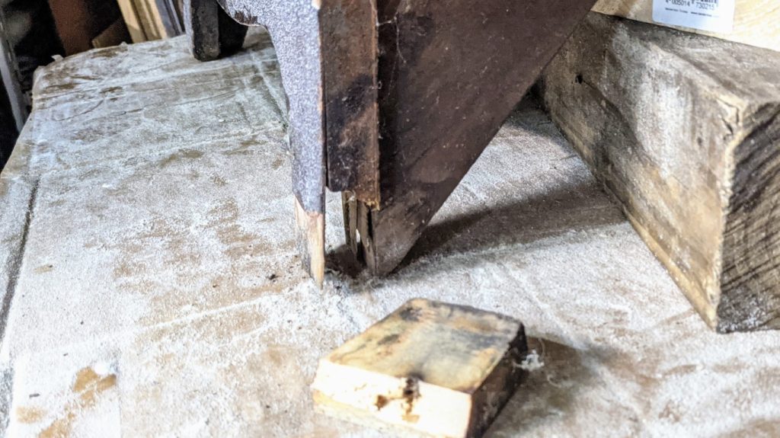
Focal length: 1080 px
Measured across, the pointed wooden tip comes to 12 millimeters.
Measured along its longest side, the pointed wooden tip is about 40 millimeters.
